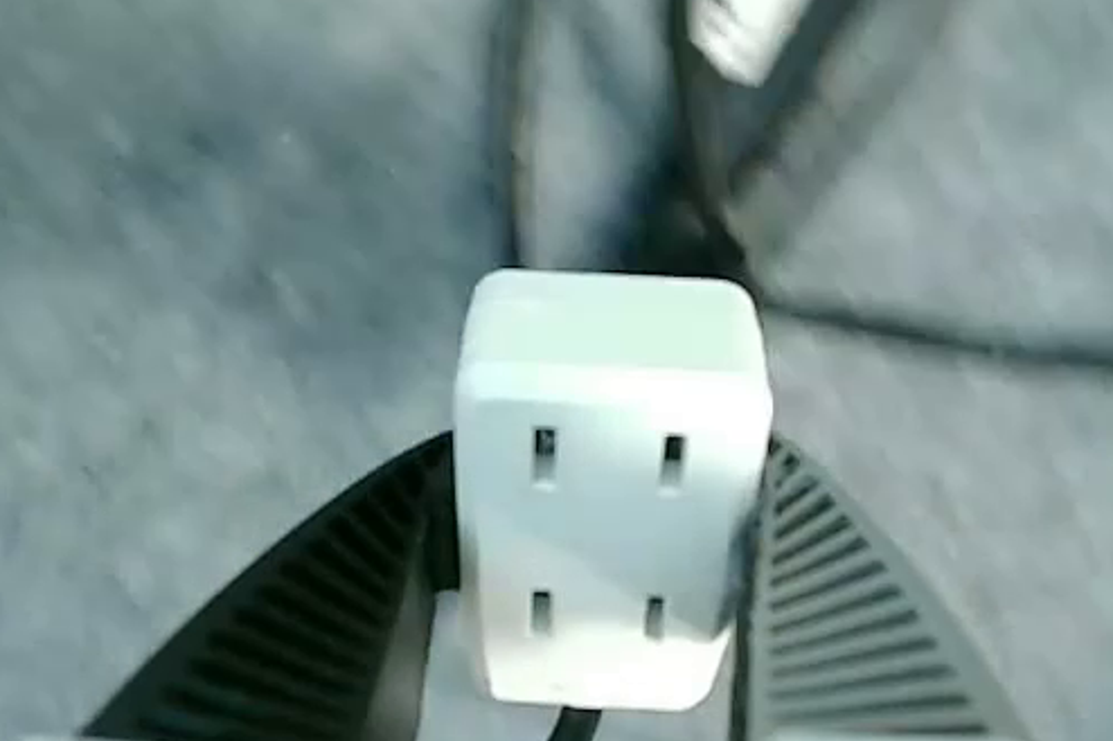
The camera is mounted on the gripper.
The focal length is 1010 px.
the white plug at pixel (616, 399) grip opening = 3 cm.
longest extent of the white plug at pixel (616, 399) = 6 cm.
distance from camera to the white plug at pixel (616, 399) = 11 cm.
